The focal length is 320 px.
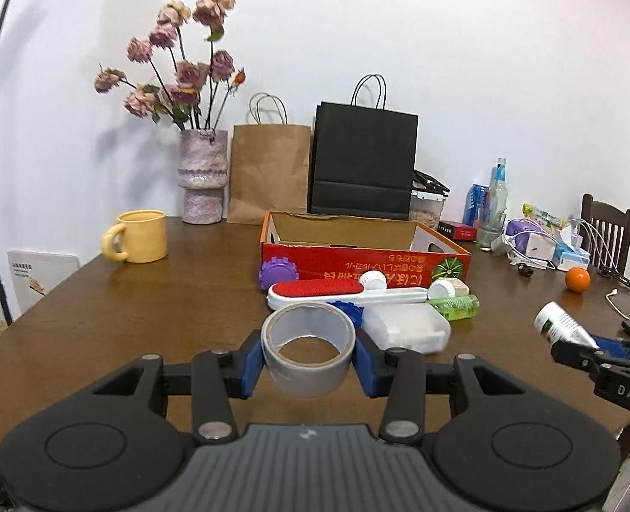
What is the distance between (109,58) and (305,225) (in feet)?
2.673

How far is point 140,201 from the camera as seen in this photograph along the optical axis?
847 millimetres

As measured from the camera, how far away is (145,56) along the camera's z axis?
0.565 meters

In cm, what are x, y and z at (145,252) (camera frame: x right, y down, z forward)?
(-29.6, -0.7, 50.1)

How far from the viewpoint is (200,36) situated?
70.5 centimetres

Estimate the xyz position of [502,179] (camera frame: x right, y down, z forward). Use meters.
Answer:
(0.595, -0.243, 0.864)

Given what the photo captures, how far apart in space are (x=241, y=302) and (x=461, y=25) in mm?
1018

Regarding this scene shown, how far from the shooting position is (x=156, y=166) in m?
0.819

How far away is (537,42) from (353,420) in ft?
4.256

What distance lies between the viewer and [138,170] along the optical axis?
0.816 metres

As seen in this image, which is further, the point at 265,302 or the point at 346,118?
the point at 346,118

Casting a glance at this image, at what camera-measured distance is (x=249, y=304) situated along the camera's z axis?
0.410 m

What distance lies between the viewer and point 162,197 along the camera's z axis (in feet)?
2.790

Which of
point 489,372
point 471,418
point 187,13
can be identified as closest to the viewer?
point 471,418

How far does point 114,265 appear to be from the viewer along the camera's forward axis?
481 millimetres

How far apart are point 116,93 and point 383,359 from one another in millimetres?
1022

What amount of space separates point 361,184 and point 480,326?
0.480m

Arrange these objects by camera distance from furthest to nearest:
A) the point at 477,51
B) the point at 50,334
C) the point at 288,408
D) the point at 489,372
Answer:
1. the point at 477,51
2. the point at 50,334
3. the point at 288,408
4. the point at 489,372

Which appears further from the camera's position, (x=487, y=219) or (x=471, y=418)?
(x=487, y=219)

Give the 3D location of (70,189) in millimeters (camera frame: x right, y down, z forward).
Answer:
(-802, -222, 803)

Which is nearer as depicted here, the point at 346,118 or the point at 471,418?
the point at 471,418

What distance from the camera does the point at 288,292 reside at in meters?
0.389

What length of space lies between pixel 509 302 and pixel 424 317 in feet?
0.863
